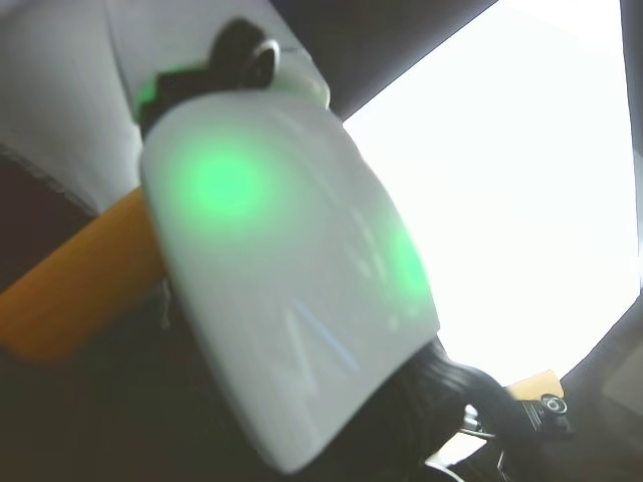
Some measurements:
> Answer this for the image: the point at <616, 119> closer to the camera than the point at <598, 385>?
Yep.
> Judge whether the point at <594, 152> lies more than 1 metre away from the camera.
Nope.
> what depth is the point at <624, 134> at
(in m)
0.428 metres.
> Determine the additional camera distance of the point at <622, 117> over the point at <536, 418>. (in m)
0.132 metres.
